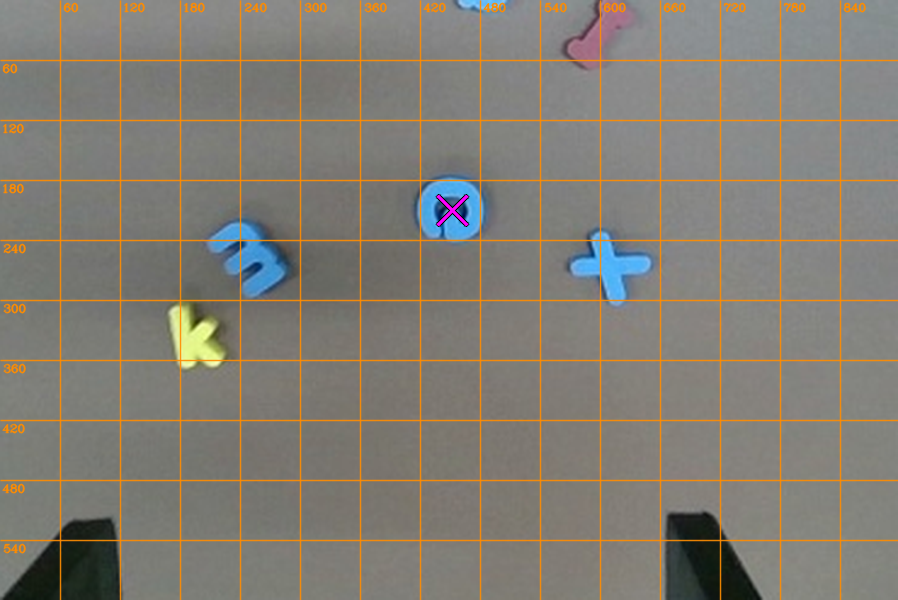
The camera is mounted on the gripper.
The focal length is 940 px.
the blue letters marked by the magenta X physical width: 3.6 centimetres
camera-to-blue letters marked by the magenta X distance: 48.2 centimetres
